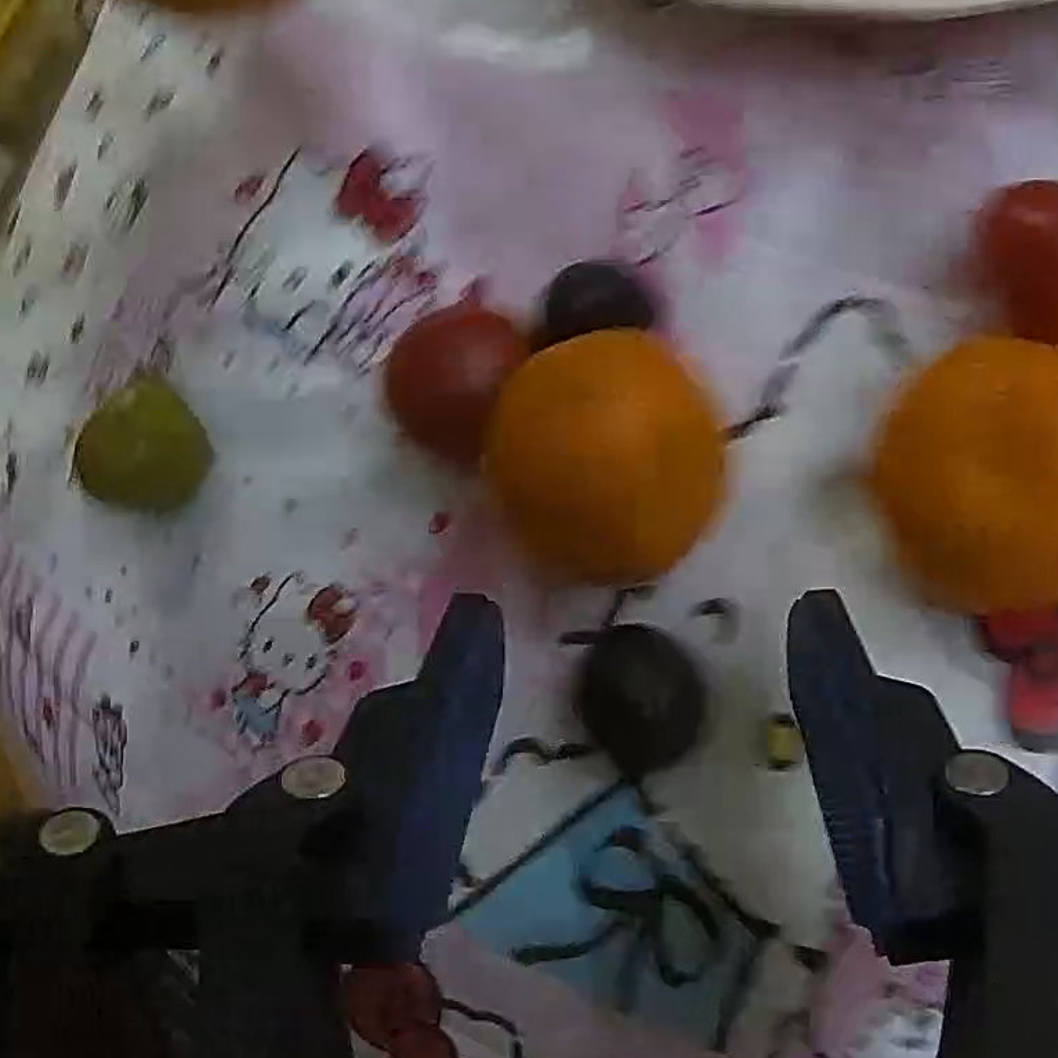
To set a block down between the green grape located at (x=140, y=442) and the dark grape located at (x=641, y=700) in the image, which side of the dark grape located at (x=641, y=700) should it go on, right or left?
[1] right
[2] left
2
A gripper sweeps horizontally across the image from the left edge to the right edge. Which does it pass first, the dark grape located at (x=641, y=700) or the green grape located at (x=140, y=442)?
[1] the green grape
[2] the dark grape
1
